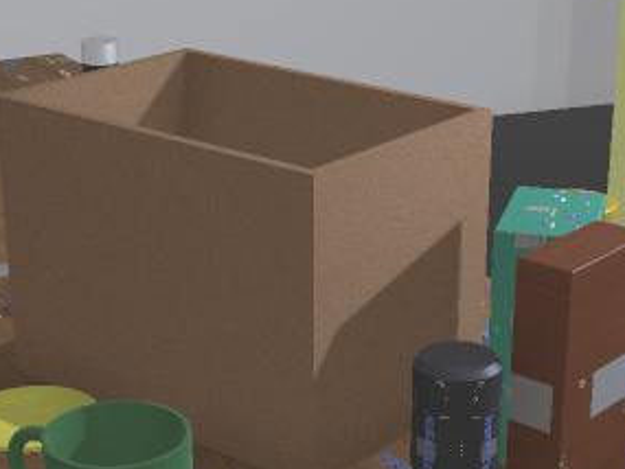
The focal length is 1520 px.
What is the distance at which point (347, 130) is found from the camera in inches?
45.64

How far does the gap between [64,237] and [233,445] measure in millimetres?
199

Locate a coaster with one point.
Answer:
(14, 413)

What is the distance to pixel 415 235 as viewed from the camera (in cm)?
103.7

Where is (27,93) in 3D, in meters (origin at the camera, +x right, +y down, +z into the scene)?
(-0.209, -0.104, 1.125)

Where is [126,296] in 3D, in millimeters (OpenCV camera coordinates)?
(-132, 44, 1079)

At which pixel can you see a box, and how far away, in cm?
(573, 378), 91.0 cm

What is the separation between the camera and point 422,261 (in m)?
1.05

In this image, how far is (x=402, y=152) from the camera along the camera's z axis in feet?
3.29

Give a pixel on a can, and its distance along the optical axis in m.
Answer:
(455,454), 0.881 m

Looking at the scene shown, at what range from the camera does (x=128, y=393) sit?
1.11 metres

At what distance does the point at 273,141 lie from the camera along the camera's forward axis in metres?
1.21

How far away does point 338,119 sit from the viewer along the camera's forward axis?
116.2cm

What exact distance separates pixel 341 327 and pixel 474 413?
146mm

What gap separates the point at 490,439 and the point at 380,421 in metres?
0.18

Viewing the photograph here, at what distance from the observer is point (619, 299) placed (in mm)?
932
